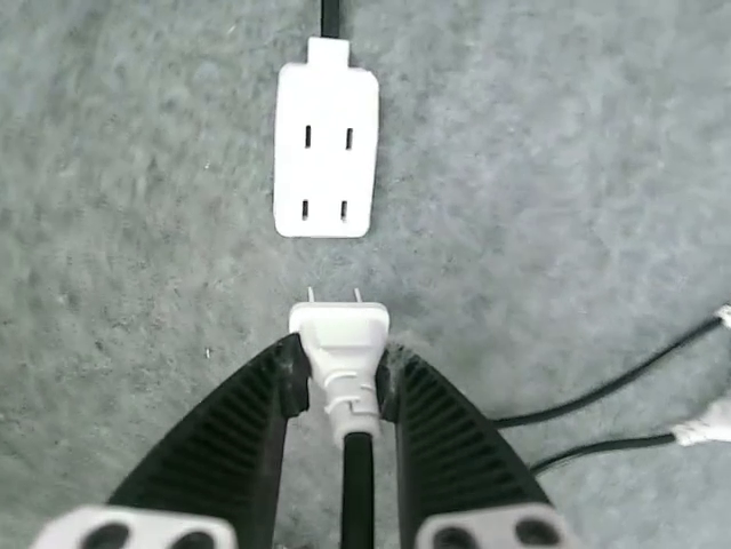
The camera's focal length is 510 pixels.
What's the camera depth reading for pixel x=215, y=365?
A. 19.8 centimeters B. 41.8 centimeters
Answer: A.
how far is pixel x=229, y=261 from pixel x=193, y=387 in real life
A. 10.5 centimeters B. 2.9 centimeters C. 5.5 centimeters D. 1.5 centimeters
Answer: C.
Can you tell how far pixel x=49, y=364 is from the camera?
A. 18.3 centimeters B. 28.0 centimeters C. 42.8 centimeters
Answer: A.
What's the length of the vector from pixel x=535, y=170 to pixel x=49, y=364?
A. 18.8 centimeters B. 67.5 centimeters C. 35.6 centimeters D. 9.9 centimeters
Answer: A.
